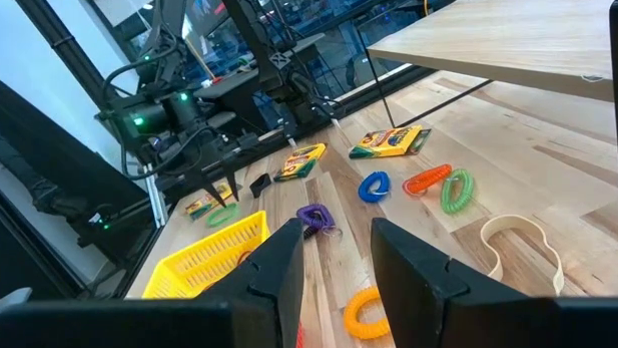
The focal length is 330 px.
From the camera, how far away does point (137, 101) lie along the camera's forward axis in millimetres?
478

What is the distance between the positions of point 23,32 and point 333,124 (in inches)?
122.69

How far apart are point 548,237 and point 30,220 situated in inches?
117.20

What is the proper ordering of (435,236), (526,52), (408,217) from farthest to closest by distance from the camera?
(408,217)
(435,236)
(526,52)

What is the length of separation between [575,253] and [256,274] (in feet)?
0.88

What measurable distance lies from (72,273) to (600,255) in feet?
9.76

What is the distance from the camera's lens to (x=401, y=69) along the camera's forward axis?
784 millimetres

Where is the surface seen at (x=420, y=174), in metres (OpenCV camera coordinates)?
(0.137, 0.000, 0.394)

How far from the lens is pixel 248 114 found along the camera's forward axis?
1.14 metres

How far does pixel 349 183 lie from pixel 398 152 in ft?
0.28

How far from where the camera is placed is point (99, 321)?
1.38 inches

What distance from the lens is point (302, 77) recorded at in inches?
27.66

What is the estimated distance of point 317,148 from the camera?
2.042ft

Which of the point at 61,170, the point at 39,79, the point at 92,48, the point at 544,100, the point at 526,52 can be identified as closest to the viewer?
the point at 526,52

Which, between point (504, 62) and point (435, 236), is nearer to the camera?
point (504, 62)

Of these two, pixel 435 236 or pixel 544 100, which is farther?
pixel 544 100

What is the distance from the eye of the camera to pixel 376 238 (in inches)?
3.75

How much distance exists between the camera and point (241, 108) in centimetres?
112.8

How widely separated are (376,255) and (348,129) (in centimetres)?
57.6

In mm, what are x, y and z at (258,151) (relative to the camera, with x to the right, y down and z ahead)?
(-117, -52, 765)

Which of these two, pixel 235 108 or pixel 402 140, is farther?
pixel 235 108

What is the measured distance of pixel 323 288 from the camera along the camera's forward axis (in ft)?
1.05

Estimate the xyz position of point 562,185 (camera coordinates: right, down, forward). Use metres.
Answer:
(0.232, 0.010, 0.289)
